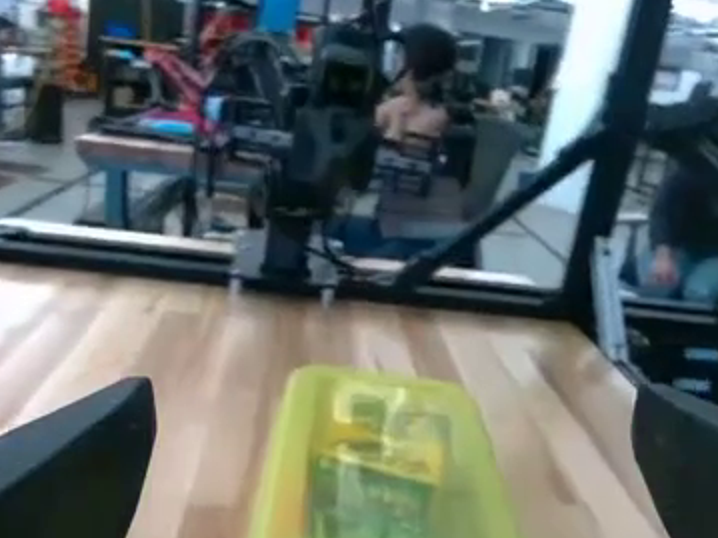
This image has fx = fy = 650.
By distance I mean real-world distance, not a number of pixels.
The distance from the spot at (x=67, y=33) to the spot at (x=111, y=129) is 3.15 metres.
Going straight from the spot at (x=17, y=197) to the spot at (x=51, y=9) covers 1.33 metres.
The spot at (x=111, y=129) lies at roughly 1.76 metres from the camera.
For the spot at (x=285, y=337) versus the spot at (x=17, y=197), closer to the camera is the spot at (x=285, y=337).
Along the camera's viewing axis, the spot at (x=491, y=535) is 0.32 metres out.
